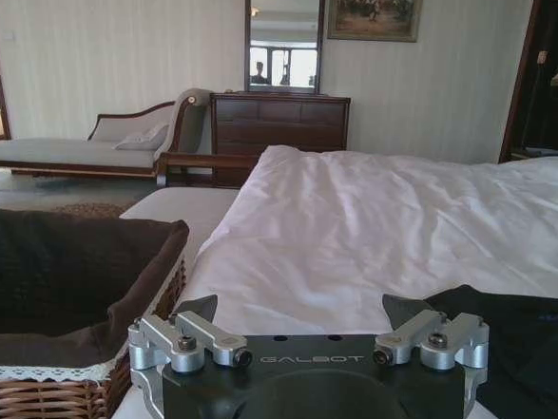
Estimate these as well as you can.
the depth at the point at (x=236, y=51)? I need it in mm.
3280 millimetres

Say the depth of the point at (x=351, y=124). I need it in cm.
344.3 centimetres

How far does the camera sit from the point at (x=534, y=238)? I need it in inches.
27.8 inches

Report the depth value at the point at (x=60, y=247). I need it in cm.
58.9 centimetres

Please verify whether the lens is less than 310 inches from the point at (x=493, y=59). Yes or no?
yes

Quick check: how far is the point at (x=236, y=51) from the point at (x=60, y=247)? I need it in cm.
305.0 centimetres

